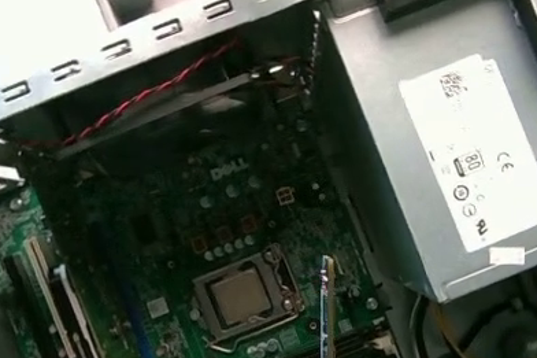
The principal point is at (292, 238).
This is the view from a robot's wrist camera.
**Question:** Write the position of the processor socket relative to the camera as x, y, z, in millimetres, using the axes x right, y down, z forward.
**Answer:** (-31, 41, 368)

